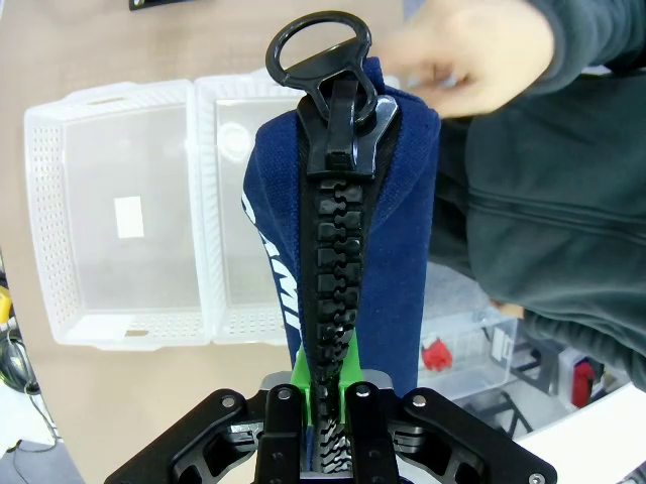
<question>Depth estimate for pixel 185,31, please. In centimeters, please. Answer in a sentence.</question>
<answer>Measured from the camera, pixel 185,31 is 37.3 cm away.</answer>
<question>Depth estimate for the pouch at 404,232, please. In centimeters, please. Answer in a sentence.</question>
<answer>Measured from the camera, the pouch at 404,232 is 12.4 cm away.</answer>
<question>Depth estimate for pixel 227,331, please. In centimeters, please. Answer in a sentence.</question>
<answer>Measured from the camera, pixel 227,331 is 40.7 cm away.</answer>
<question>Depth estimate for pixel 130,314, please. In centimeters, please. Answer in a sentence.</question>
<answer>Measured from the camera, pixel 130,314 is 43.5 cm away.</answer>
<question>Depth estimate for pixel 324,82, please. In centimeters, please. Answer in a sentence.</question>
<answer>Measured from the camera, pixel 324,82 is 10.9 cm away.</answer>
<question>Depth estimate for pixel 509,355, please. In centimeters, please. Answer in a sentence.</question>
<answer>Measured from the camera, pixel 509,355 is 153.6 cm away.</answer>
